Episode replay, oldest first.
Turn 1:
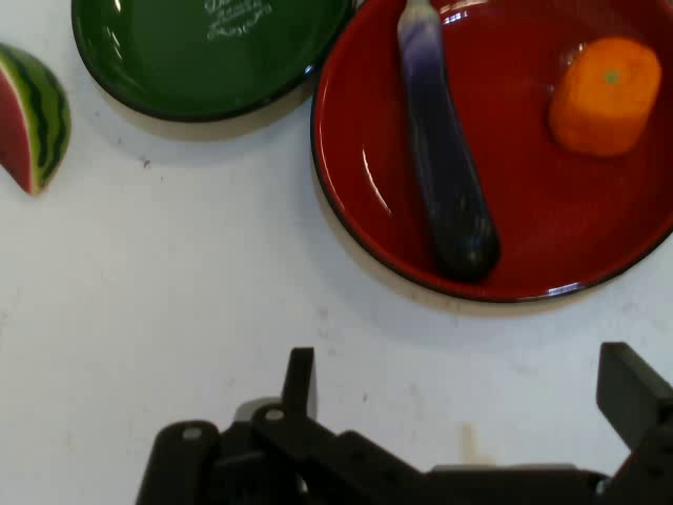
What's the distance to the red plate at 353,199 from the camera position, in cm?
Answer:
42.2 centimeters
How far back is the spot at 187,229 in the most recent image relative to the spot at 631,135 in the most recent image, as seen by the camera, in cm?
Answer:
7.7 centimeters
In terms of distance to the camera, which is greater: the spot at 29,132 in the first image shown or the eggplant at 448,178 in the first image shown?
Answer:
the spot at 29,132 in the first image shown
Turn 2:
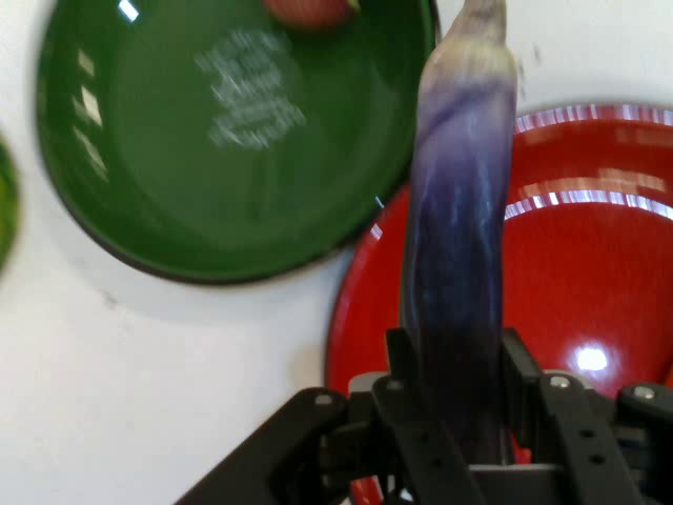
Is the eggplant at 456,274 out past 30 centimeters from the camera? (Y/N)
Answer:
N
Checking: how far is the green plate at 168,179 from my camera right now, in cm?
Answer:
36.7 centimeters
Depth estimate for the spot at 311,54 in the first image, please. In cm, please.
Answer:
46.0 centimeters
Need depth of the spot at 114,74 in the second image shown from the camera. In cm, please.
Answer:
37.7 centimeters
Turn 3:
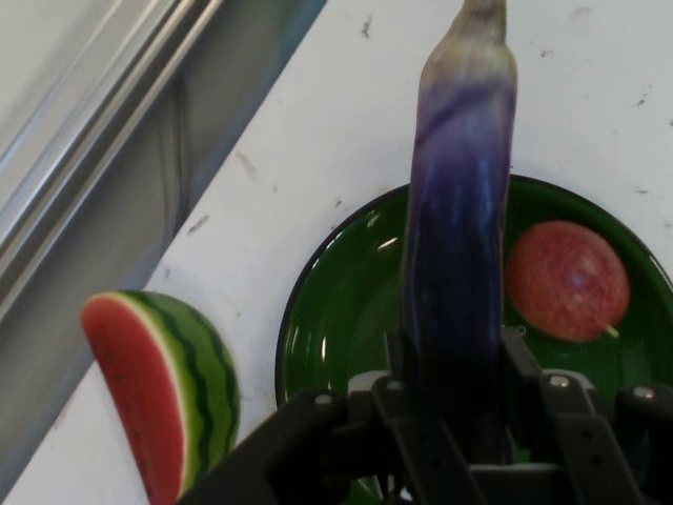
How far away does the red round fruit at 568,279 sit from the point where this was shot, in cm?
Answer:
33.2 centimeters
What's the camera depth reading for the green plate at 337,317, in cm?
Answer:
39.9 centimeters
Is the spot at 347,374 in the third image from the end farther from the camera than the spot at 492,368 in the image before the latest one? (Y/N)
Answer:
Y
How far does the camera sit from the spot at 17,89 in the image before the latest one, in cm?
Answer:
39.4 centimeters
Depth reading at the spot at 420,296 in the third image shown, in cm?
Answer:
16.3 centimeters
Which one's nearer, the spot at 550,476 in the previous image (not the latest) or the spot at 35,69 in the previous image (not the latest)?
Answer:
the spot at 550,476 in the previous image (not the latest)
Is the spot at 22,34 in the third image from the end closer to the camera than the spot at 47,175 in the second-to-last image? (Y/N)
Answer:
N
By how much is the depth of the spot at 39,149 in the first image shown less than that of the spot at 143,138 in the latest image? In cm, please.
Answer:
14.1 centimeters
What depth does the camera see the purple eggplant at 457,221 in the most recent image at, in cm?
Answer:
15.5 centimeters
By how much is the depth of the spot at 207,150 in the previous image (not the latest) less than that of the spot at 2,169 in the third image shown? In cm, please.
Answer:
12.2 centimeters
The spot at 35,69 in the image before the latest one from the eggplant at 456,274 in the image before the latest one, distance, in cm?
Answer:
30.2 centimeters
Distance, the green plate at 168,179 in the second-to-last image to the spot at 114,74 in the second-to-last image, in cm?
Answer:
7.2 centimeters
